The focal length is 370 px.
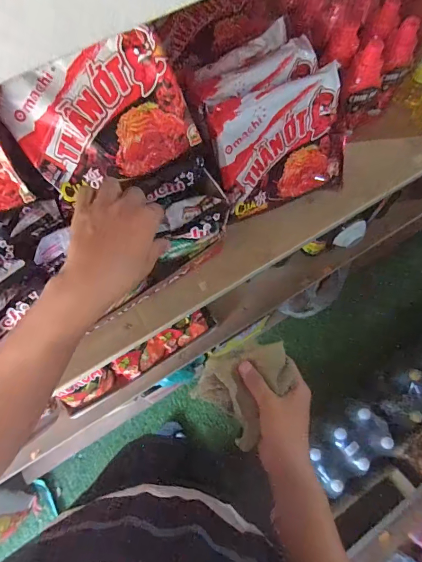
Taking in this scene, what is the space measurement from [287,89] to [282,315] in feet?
3.202

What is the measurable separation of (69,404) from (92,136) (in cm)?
62.2

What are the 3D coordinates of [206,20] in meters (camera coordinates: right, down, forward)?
(-0.006, -0.367, 0.521)

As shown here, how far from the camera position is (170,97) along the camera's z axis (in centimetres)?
39.8

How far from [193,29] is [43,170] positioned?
1.003 feet

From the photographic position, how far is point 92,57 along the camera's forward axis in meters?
0.374

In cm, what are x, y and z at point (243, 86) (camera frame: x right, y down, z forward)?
(4.0, -23.8, 45.4)

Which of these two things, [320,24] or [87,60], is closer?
[87,60]

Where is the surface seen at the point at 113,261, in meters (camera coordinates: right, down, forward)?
(-0.081, -0.016, 0.310)

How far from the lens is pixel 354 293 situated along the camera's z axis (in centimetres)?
127.6

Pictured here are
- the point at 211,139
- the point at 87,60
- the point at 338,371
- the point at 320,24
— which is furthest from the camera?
the point at 338,371

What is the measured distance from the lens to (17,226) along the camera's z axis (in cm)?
41.3

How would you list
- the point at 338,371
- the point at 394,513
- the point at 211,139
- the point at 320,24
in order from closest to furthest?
the point at 211,139
the point at 320,24
the point at 394,513
the point at 338,371

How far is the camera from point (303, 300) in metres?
1.324

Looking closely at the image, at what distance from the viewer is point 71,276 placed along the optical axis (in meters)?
0.304

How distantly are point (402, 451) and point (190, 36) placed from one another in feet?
3.729

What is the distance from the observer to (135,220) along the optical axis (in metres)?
0.329

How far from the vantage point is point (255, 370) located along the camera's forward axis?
42.8 centimetres

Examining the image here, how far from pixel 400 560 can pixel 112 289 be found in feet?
2.585

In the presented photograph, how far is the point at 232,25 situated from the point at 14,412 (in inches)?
21.76

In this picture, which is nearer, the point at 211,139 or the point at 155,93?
the point at 155,93

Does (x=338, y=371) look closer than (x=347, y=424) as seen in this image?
No

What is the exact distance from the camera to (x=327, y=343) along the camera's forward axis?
4.288ft
